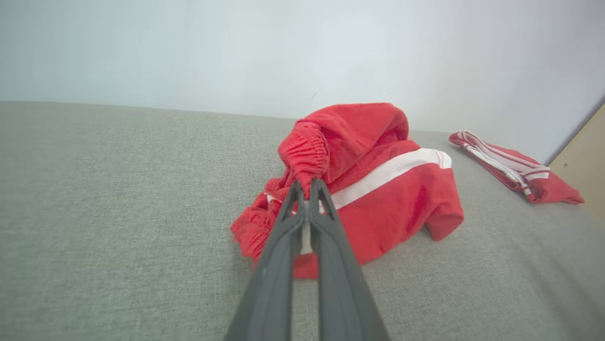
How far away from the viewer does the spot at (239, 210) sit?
20.2 centimetres.
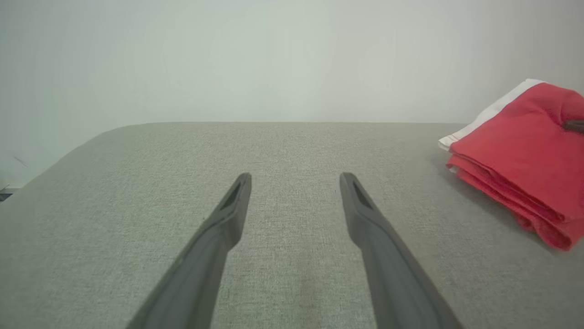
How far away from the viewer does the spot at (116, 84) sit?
53.3 centimetres.
